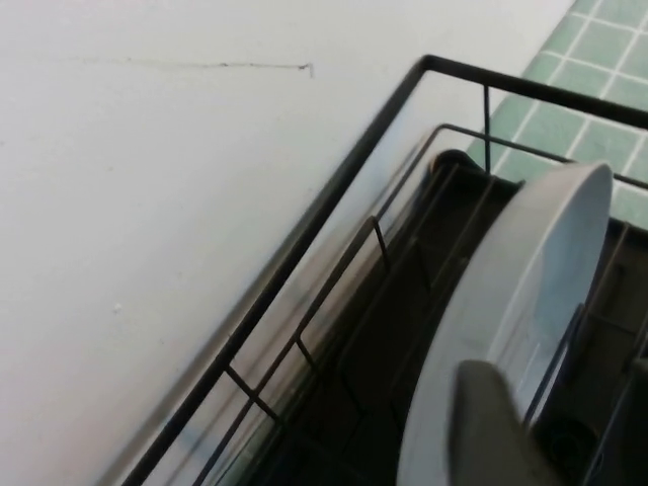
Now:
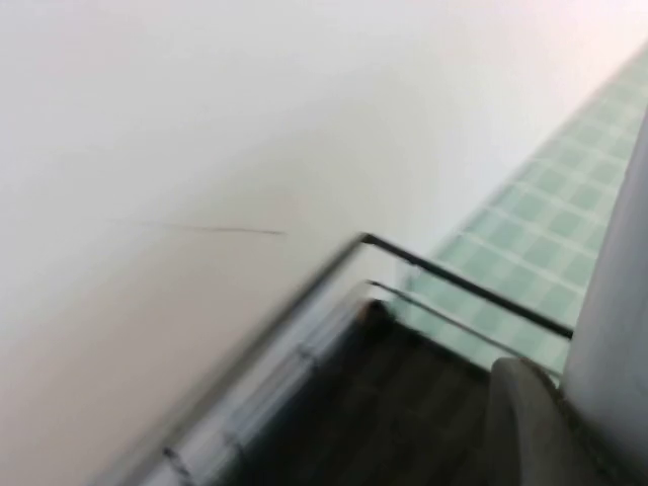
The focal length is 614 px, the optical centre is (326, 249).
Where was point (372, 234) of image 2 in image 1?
[438, 57]
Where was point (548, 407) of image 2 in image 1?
on the gripper
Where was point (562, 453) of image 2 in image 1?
on the gripper
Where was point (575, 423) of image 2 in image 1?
on the gripper
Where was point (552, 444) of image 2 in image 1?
on the gripper
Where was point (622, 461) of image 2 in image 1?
on the gripper
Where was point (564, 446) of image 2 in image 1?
on the gripper
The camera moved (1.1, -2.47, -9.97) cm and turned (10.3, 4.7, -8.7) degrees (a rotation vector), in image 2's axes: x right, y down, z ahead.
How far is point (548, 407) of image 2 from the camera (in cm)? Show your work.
Same point in image 1: it moves with the camera, so can't triangulate
Estimated depth ≈ 9.3 cm
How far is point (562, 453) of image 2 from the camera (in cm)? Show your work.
Same point in image 1: it moves with the camera, so can't triangulate
Estimated depth ≈ 8.1 cm
